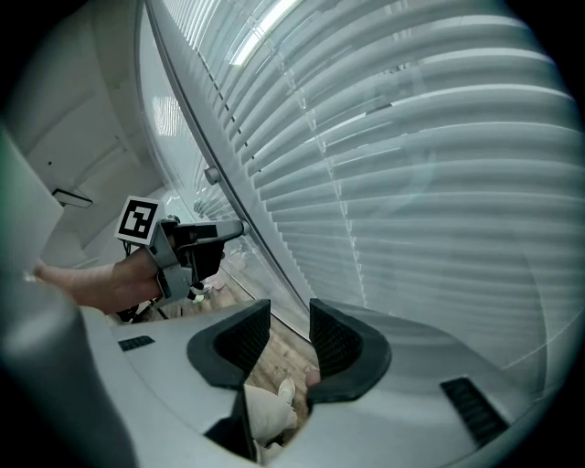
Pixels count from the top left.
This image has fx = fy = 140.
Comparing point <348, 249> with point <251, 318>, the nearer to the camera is point <251, 318>.
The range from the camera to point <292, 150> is 5.6 in.
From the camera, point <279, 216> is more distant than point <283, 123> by 3.9 in.
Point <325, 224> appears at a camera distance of 6.9 in.
